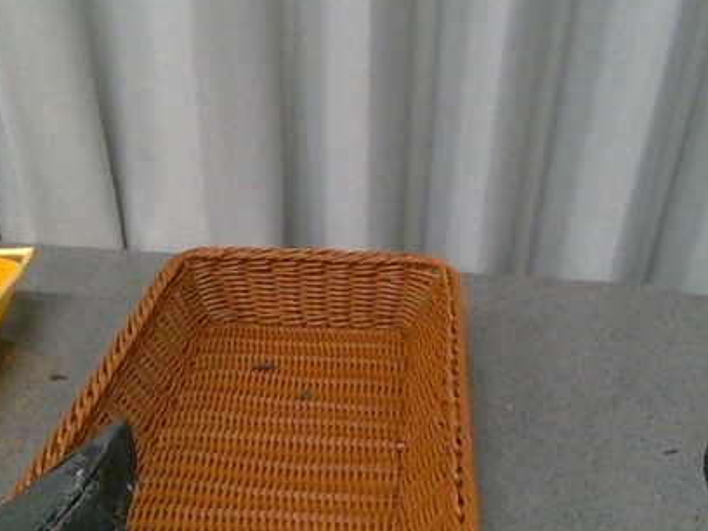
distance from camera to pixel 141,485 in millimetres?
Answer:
440
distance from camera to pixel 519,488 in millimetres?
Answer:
459
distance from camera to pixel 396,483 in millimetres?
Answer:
442
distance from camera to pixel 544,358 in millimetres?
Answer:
591
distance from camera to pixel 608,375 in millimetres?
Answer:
570
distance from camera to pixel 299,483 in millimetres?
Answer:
441
